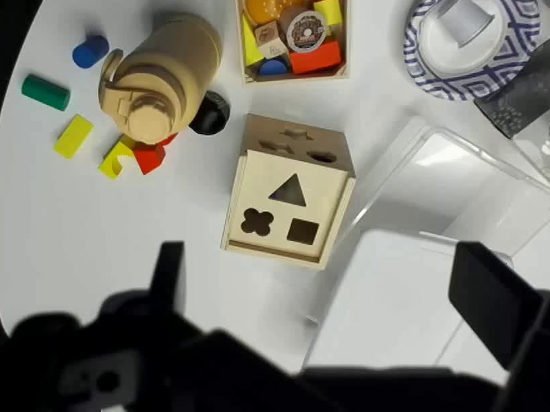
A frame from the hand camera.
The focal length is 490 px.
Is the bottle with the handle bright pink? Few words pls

No, it's tan.

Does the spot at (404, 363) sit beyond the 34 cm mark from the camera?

yep

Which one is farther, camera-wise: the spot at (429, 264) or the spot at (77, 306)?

the spot at (77, 306)

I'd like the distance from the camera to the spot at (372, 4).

62 cm

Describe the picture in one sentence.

A wrist camera view looks down on a white table with a wooden shape-sorter box, a tan bottle, colored blocks, a clear plastic container and a patterned plate.

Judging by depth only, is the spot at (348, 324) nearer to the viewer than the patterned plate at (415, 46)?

nope

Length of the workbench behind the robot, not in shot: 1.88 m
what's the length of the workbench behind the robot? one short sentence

The workbench behind the robot is 1.88 m long.

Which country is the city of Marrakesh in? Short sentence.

Marrakesh is in Morocco.

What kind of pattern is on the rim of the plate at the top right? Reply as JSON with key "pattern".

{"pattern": "geometric"}

